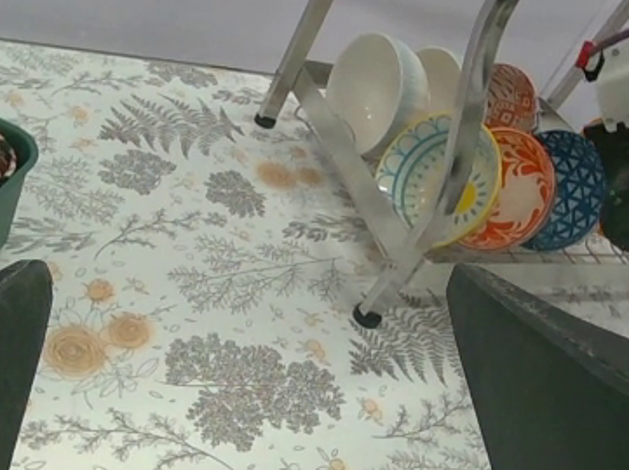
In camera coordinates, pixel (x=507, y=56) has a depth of 96.7 centimetres.
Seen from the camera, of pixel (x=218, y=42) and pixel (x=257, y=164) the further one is pixel (x=218, y=42).
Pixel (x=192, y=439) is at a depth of 42.7 centimetres.
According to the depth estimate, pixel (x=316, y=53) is 84.6 centimetres from the camera.
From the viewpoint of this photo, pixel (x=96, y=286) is 47.9 centimetres away.
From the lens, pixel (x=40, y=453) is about 38.0 centimetres away.
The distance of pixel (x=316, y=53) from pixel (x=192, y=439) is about 55.4 centimetres.
